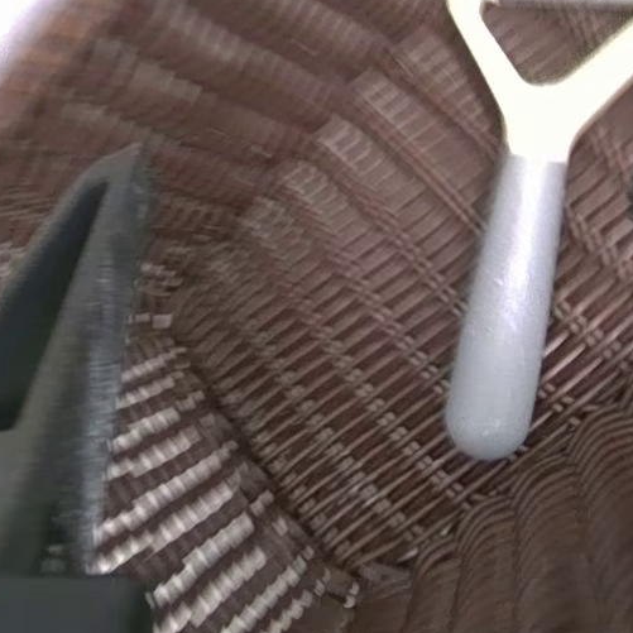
Check the length of the grey handle. Reply in plain English. Maybe 84 mm.
How wide is the grey handle where the fingers would close on it? Reply in plain English. About 22 mm, judging by the image.
What's the camera's distance to the grey handle? Reply in plain English. Maybe 223 mm.
